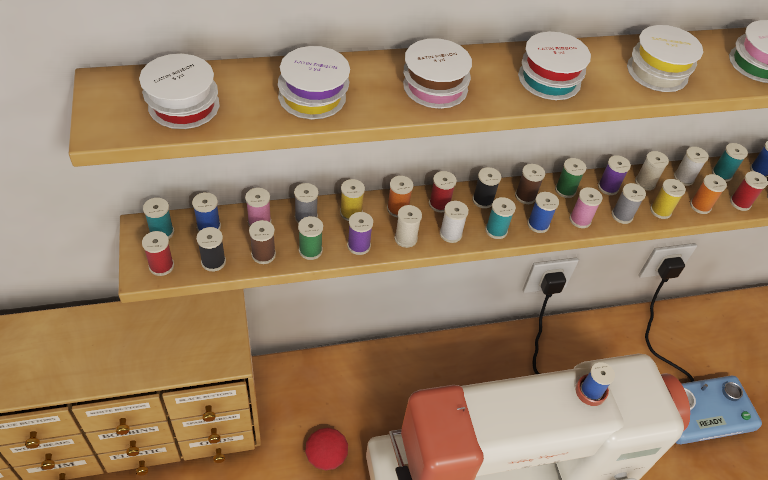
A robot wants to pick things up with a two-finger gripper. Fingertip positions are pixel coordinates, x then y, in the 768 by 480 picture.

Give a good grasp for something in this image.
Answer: [[299, 452], [353, 454]]

